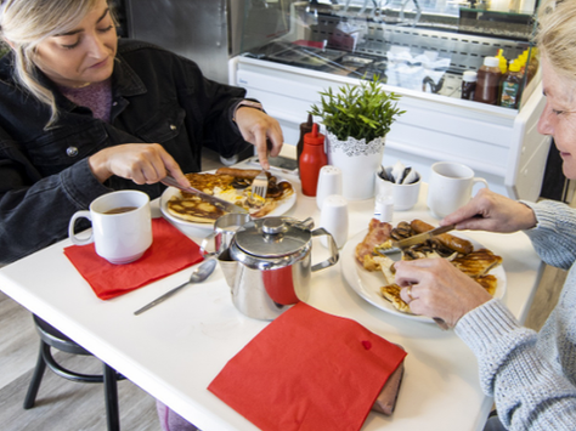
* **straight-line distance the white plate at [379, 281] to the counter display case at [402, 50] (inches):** 52.7
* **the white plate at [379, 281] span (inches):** 9.2
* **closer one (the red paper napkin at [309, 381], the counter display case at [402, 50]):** red paper napkin
